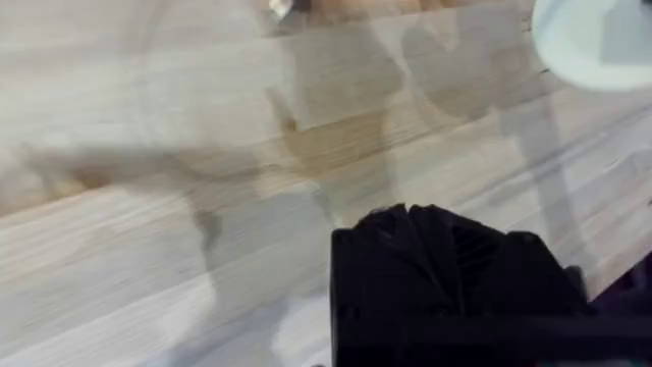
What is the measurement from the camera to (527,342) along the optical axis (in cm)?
10.0

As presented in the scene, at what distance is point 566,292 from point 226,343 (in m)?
0.271

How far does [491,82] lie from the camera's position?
47.1 centimetres

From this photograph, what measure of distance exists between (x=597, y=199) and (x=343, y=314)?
60.8 cm

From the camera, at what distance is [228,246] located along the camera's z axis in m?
0.322

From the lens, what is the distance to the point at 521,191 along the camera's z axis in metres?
0.491

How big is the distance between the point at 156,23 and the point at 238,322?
0.846 ft

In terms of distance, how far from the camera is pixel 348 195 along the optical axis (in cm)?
37.6

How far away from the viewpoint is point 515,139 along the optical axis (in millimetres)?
490

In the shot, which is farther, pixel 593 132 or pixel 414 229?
pixel 593 132

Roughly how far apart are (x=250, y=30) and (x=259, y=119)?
0.080 m

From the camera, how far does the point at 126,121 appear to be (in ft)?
0.948

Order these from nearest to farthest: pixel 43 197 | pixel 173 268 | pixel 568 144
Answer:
pixel 43 197 < pixel 173 268 < pixel 568 144

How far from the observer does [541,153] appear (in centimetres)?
51.2

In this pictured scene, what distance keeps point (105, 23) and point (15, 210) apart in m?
0.150

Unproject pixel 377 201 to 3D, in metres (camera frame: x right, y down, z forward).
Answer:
(0.057, 0.015, 0.391)

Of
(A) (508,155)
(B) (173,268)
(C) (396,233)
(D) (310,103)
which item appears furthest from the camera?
(A) (508,155)

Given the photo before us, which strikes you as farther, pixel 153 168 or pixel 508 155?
pixel 508 155

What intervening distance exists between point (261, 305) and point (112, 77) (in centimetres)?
22.3

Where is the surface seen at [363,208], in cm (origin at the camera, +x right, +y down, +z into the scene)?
(4.1, 2.2, 38.3)

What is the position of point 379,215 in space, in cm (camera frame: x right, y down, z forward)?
(2.7, 1.3, 17.5)

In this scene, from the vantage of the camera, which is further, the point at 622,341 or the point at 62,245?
the point at 62,245

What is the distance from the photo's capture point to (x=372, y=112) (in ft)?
1.280
